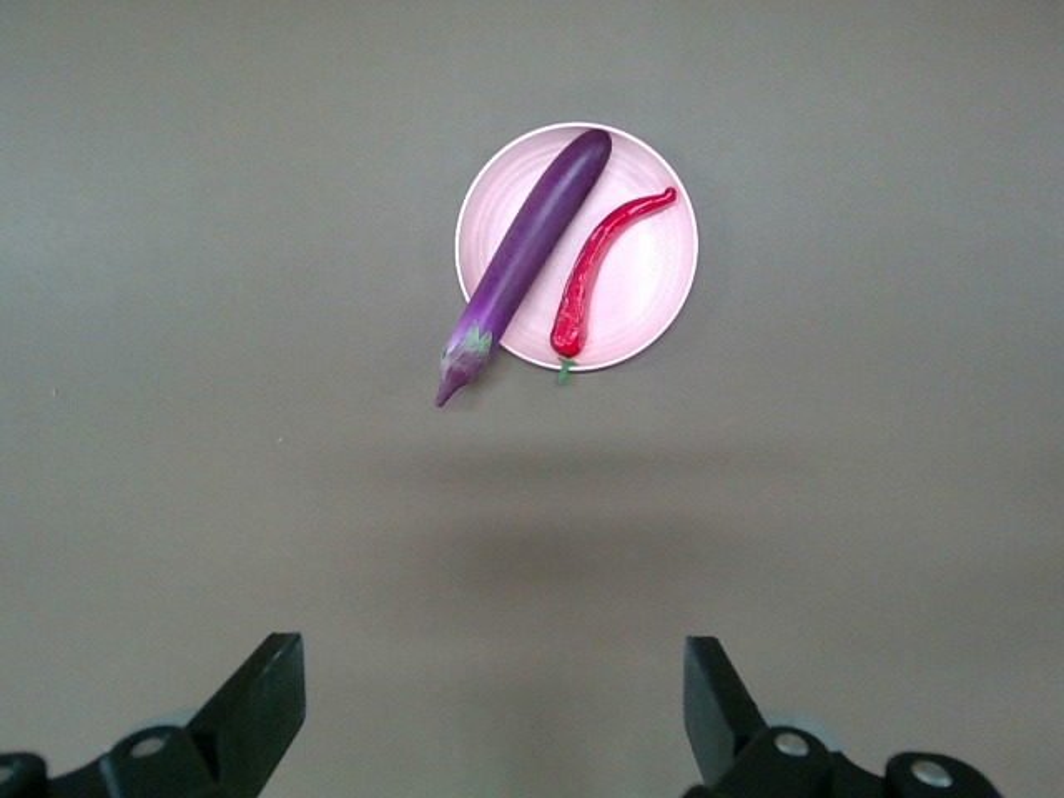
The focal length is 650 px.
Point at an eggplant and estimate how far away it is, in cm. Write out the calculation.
Location: (567, 182)
Edges: (436, 399), (597, 129)
Apparent size = √((597 - 436)² + (399 - 129)²) = 314 px
Actual size ≈ 24.8 cm
Depth = focal length · actual size / apparent size = 650 · 24.8 / 314 = 51.3 cm
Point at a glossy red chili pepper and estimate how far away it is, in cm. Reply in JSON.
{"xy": [571, 323], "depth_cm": 52.0}
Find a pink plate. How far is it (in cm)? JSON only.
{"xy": [649, 266], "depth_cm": 52.9}
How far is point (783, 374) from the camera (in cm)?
54.5
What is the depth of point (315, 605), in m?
0.589
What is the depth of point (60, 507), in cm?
59.2
